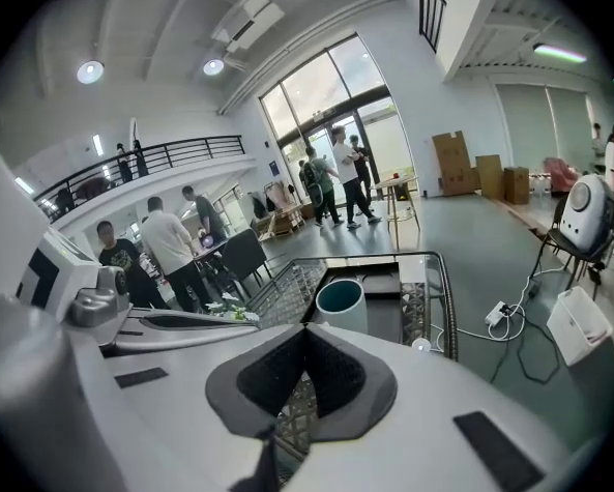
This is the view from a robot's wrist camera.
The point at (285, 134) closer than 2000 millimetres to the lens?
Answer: nope
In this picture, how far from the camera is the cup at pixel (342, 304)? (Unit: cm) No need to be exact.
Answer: about 28 centimetres
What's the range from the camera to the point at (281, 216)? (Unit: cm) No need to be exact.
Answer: about 382 centimetres
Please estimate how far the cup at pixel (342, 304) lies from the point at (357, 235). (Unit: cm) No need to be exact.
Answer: about 226 centimetres
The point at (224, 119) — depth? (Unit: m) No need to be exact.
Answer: about 4.00 metres
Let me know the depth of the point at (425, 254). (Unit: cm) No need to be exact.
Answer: about 42 centimetres
